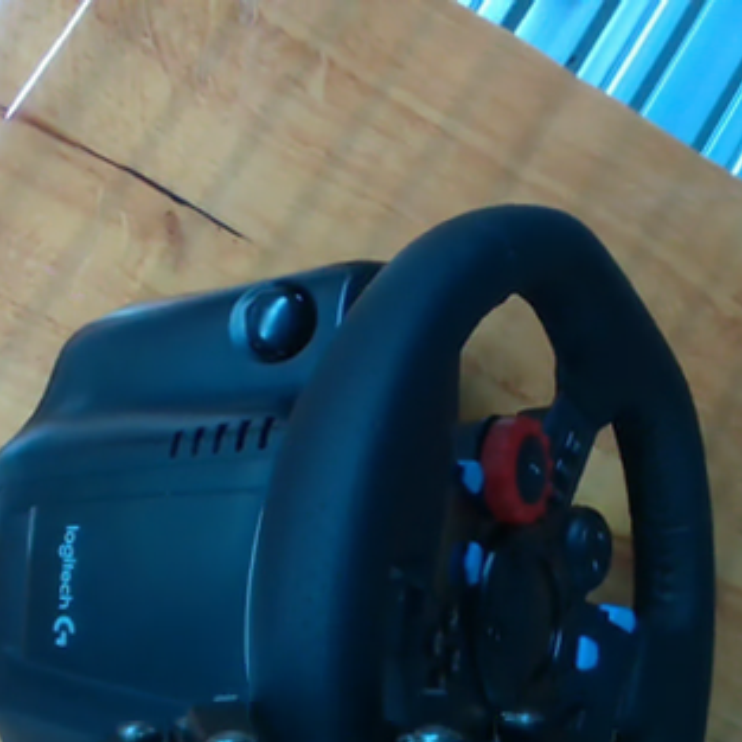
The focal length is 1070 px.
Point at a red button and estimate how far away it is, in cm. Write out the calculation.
Position in the image: (515, 442)
Endpoints: (516, 418), (516, 522)
Size in the image = 522 - 418 = 104 px
True size ≈ 3.3 cm
Depth = focal length · true size / size in the image = 1070 · 3.3 / 104 = 34.0 cm
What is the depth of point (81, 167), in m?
0.520
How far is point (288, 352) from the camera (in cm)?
39.7
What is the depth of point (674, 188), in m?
0.560
